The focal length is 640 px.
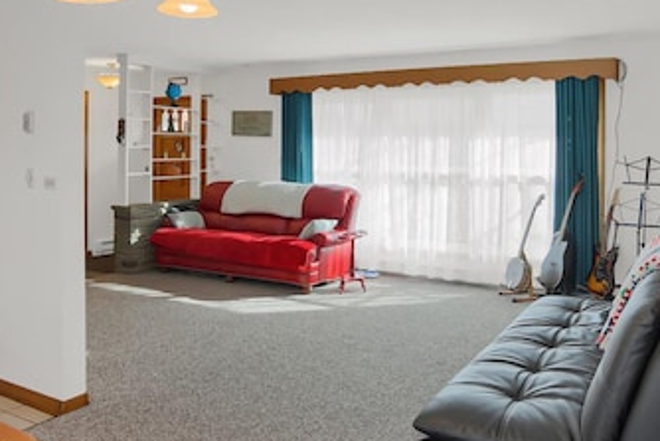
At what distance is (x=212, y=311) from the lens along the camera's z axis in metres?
5.44

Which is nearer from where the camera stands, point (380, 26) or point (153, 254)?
point (380, 26)

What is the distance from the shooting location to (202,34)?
17.9ft

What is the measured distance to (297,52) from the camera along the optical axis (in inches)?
251

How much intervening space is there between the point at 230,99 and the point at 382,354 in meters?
4.64

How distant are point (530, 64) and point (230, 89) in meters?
3.77

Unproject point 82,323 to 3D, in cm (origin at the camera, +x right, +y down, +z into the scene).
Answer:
(-127, 51, 344)

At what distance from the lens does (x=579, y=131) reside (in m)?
5.64

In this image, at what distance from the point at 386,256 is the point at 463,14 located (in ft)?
10.4

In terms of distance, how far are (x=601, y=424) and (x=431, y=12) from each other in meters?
3.13

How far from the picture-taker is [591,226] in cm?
567

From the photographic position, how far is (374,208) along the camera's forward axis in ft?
22.9

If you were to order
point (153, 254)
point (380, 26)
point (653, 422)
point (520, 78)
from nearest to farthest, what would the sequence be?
point (653, 422) → point (380, 26) → point (520, 78) → point (153, 254)

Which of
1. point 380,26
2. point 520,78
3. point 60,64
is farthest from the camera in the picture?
point 520,78

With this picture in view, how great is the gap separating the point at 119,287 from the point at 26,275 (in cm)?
290

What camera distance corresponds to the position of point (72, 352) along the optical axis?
337 cm

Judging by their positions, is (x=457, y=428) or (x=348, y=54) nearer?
(x=457, y=428)

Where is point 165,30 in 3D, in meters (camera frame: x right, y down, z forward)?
(-1.41, -1.63, 5.39)

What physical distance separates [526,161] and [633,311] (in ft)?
13.9

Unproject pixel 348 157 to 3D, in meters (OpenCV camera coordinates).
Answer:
(0.22, -0.72, 7.12)

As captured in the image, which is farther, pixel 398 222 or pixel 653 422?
pixel 398 222

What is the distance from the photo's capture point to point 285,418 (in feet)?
10.8

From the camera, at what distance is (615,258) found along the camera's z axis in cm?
549
